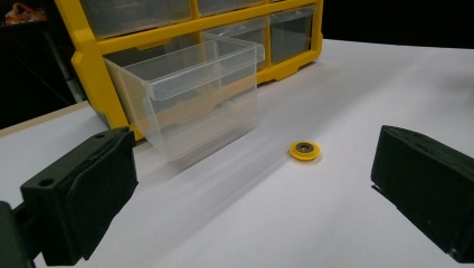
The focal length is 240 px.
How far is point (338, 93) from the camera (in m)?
0.36
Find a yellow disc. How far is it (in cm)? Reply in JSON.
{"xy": [305, 150], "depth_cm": 24.6}
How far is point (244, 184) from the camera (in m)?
0.22
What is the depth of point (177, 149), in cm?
22.3
